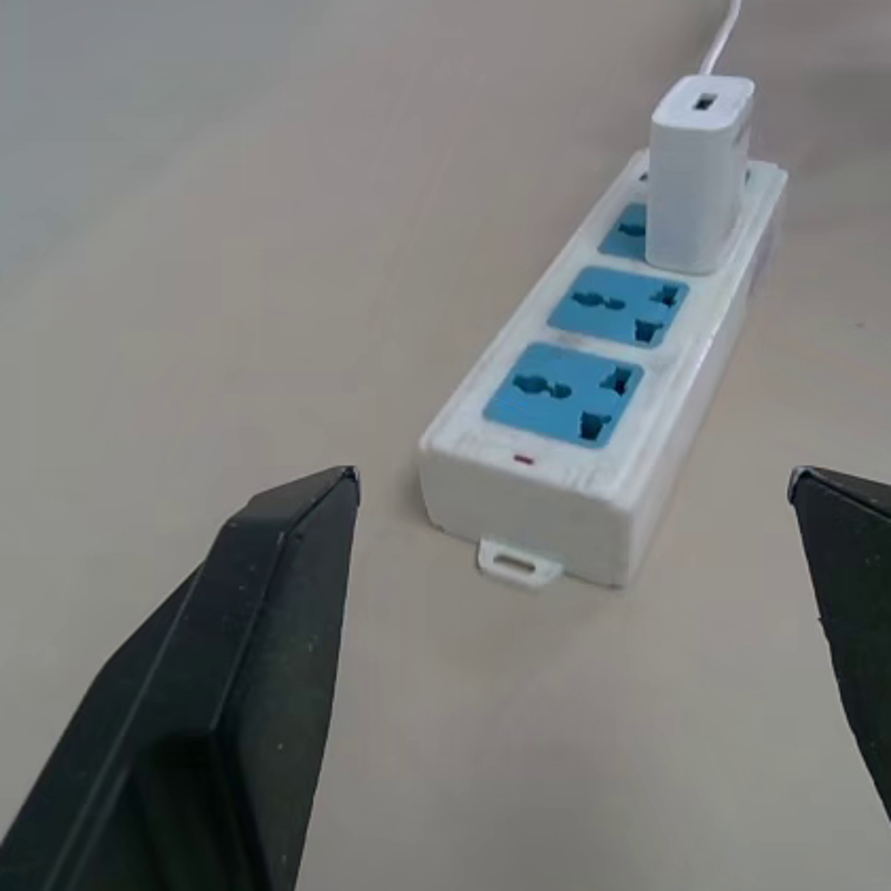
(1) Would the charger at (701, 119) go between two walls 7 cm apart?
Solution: Yes.
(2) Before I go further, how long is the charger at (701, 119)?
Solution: Approximately 5.6 cm.
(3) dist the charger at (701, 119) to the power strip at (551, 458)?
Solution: Approximately 10.1 cm.
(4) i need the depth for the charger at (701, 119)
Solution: Approximately 22.1 cm.
